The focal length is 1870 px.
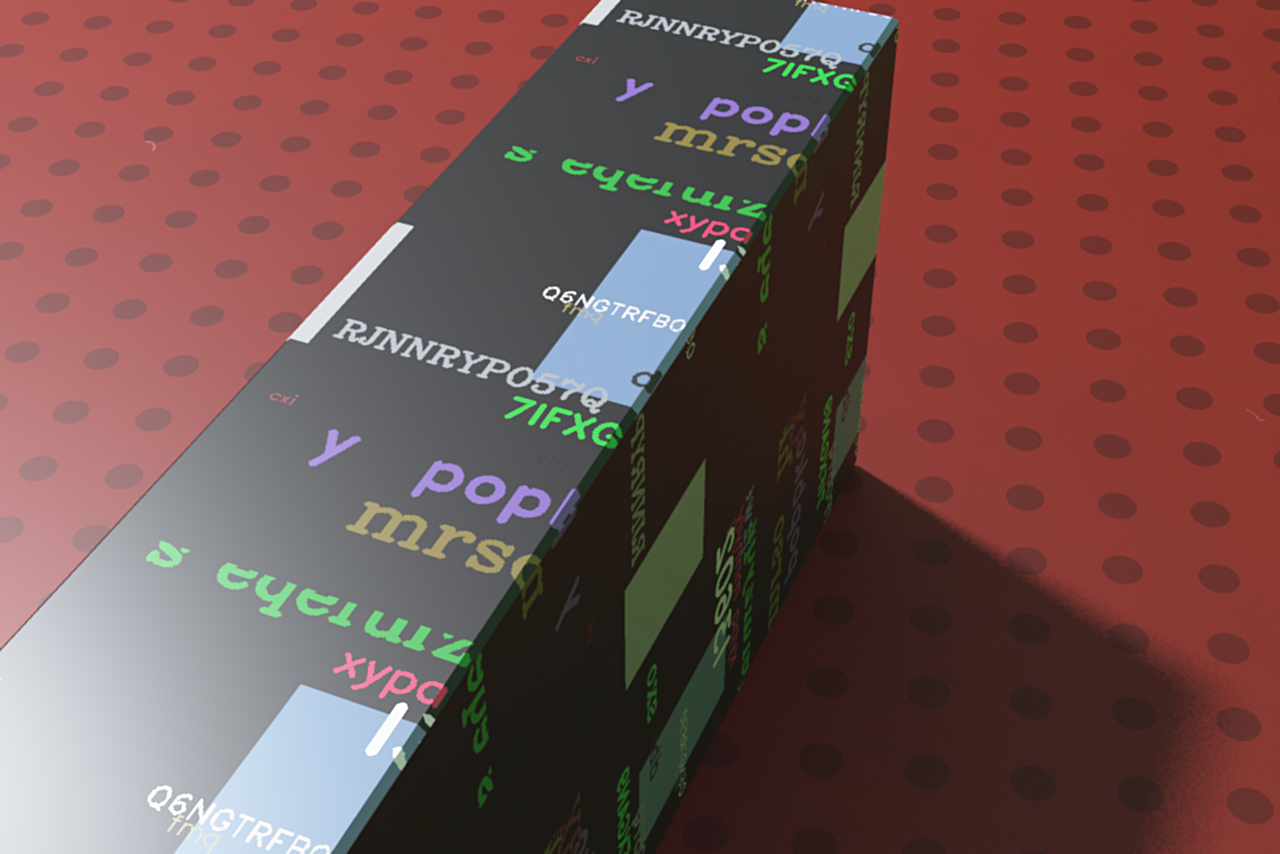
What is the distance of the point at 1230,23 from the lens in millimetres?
425

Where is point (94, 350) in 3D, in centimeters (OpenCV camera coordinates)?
(-9.8, -1.4, 33.5)

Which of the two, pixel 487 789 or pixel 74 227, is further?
pixel 74 227

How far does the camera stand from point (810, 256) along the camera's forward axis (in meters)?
0.25

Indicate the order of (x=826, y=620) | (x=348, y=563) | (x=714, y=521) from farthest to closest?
(x=826, y=620) > (x=714, y=521) > (x=348, y=563)

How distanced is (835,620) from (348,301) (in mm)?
108

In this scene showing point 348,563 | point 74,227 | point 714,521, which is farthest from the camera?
point 74,227

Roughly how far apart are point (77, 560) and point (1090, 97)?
9.15 inches

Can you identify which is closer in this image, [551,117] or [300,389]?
[300,389]

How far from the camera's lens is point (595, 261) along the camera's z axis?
0.702 feet

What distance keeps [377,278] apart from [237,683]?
61 millimetres

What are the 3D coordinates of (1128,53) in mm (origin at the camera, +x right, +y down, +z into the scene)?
(108, -83, 415)

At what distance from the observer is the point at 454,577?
175mm

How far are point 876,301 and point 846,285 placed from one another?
0.253 feet

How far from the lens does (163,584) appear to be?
0.574 feet

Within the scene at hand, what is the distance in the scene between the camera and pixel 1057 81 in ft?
1.33

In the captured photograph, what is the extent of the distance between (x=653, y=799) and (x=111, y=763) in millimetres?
98

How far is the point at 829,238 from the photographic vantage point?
25.3 centimetres

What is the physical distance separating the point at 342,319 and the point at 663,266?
0.04 meters

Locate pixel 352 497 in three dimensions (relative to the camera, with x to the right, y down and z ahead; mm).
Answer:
(-28, 7, 184)

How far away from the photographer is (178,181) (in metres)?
0.38

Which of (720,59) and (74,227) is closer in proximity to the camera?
(720,59)

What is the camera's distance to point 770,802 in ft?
0.85
